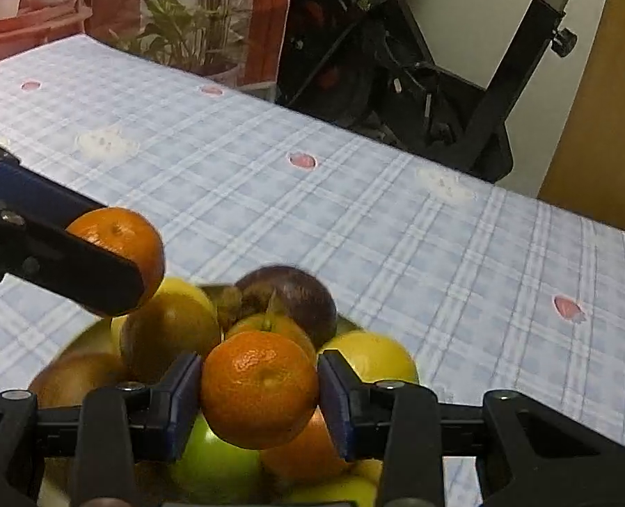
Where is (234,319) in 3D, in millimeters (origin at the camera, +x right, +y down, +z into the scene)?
(-36, 31, 241)

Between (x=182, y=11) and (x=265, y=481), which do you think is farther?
(x=182, y=11)

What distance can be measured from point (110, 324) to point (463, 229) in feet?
0.941

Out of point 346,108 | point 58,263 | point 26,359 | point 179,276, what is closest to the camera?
point 58,263

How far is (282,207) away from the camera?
0.405 m

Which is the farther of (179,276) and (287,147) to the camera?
(287,147)

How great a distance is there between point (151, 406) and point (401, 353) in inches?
6.13

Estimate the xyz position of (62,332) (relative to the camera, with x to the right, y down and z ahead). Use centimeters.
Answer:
(-14.2, 4.6, 27.4)

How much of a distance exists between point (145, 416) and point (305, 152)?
40.3cm

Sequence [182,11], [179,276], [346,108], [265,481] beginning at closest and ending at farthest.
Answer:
1. [265,481]
2. [179,276]
3. [182,11]
4. [346,108]

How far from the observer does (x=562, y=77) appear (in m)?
1.034

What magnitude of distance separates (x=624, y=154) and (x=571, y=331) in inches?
10.20

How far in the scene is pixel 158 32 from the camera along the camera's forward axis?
1033 mm

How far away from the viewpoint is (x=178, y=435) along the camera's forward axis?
0.324 ft

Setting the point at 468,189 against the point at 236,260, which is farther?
the point at 468,189

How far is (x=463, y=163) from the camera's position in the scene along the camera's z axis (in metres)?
1.053

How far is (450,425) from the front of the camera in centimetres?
9.2

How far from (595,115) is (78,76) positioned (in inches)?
23.59

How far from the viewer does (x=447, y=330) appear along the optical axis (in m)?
0.328

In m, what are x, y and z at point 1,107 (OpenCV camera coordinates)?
(-0.333, -0.158, 0.476)

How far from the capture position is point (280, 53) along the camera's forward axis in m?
1.250

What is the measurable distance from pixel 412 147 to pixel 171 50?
1.908 ft

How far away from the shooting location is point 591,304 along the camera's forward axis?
0.369 metres
